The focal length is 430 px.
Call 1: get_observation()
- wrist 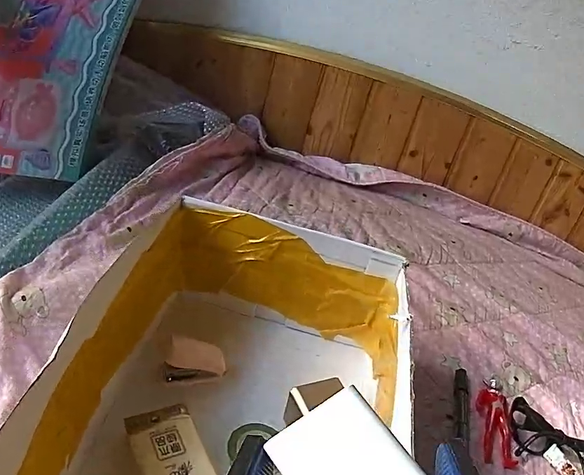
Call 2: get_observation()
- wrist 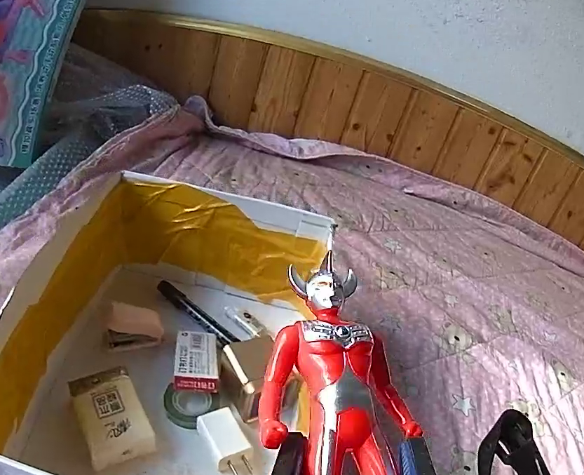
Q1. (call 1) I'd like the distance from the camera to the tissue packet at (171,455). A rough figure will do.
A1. 27 cm

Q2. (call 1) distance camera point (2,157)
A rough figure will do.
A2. 56 cm

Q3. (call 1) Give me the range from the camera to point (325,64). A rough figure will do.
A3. 74 cm

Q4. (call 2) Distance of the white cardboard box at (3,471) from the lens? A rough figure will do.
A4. 15 cm

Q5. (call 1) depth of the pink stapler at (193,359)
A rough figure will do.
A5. 35 cm

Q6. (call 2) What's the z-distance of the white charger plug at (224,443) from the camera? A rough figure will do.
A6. 29 cm

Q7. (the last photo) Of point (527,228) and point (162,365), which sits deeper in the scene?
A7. point (527,228)

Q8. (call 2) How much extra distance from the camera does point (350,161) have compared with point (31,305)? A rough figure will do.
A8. 52 cm

